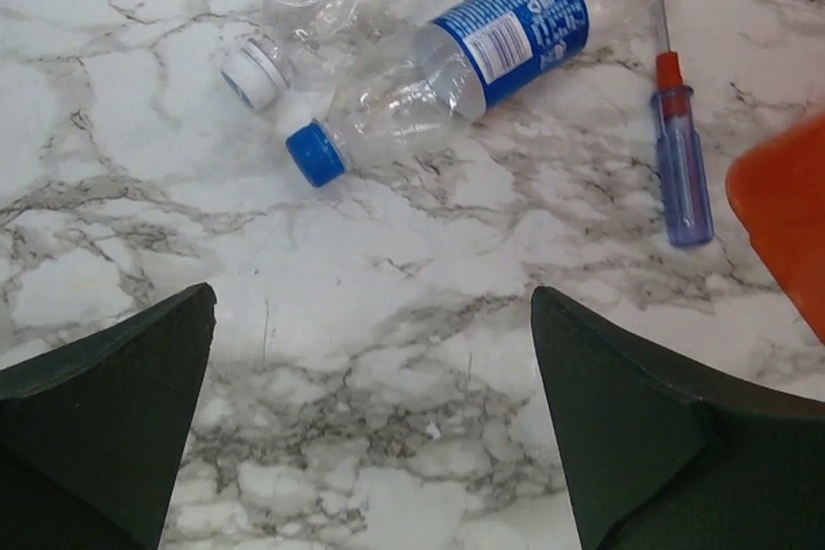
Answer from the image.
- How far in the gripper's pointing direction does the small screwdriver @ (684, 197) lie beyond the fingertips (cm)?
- 12.6 cm
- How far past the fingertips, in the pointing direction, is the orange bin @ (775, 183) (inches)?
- 4.9 in
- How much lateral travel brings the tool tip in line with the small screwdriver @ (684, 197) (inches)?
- right by 6.7 in
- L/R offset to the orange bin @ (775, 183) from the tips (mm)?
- right by 216 mm
